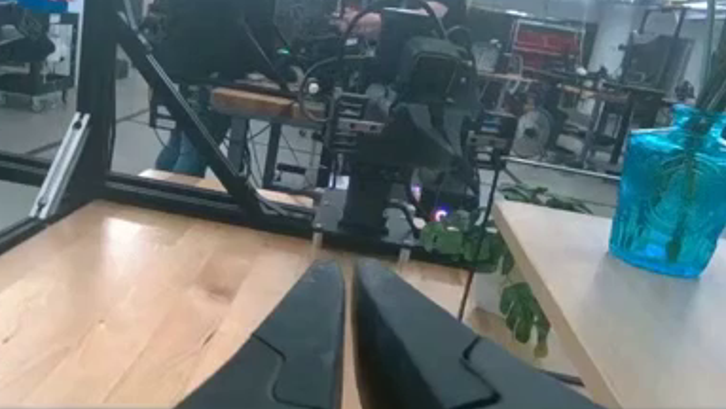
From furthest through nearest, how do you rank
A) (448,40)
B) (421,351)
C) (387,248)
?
(387,248)
(448,40)
(421,351)

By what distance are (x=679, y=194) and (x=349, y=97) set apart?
294mm

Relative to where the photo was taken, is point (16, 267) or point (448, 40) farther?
point (448, 40)

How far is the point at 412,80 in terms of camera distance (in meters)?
0.59

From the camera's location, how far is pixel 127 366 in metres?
0.43

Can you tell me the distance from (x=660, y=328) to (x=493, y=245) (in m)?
0.29

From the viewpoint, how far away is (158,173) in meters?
0.88

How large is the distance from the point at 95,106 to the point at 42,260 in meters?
0.24

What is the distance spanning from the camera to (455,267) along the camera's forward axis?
2.460ft

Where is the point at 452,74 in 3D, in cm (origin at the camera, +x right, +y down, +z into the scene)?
(8.2, -12.4, 59.8)

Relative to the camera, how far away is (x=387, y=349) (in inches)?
3.31

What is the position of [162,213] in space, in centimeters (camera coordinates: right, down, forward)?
(-25.0, 1.0, 74.1)

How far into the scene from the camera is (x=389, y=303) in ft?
0.29

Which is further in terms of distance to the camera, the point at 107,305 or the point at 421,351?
the point at 107,305

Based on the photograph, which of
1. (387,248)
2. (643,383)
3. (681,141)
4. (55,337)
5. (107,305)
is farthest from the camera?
(387,248)

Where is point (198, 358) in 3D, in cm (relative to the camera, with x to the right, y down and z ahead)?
(-12.5, 11.6, 45.5)

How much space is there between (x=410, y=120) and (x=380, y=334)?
0.51m

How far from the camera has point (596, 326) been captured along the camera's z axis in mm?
288

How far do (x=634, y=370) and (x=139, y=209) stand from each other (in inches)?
24.54

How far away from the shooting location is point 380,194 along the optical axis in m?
0.76

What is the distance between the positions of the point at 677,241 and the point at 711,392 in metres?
0.16

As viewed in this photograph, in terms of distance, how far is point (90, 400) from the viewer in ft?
1.25

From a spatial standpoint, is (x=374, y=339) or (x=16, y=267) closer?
(x=374, y=339)
